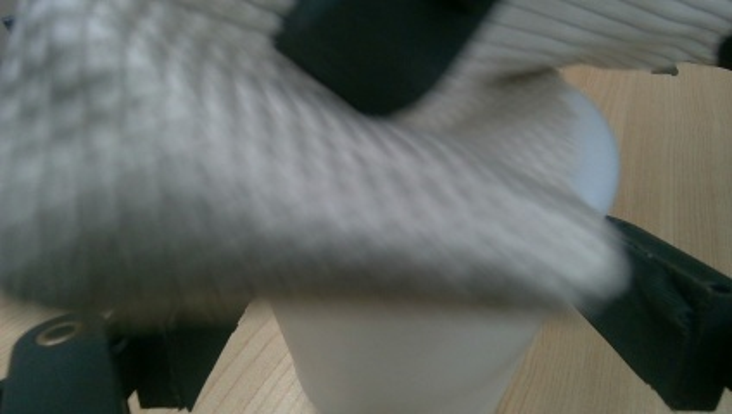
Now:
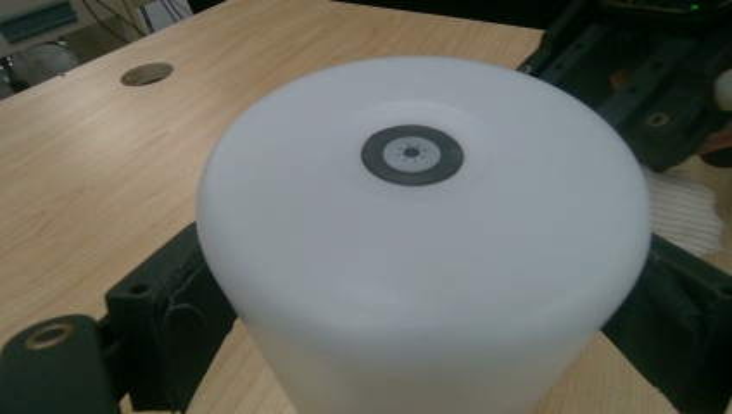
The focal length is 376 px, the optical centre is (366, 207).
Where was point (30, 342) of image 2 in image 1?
on the gripper
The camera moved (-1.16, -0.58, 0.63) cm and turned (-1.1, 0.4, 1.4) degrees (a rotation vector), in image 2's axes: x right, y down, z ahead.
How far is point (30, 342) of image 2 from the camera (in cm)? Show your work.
Match in image 1: it moves with the camera, so can't triangulate
Depth ≈ 5.8 cm
